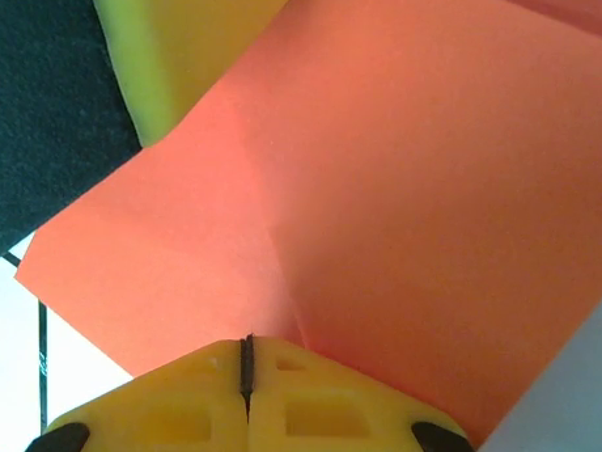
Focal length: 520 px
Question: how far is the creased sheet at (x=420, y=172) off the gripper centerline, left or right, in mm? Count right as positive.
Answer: +26

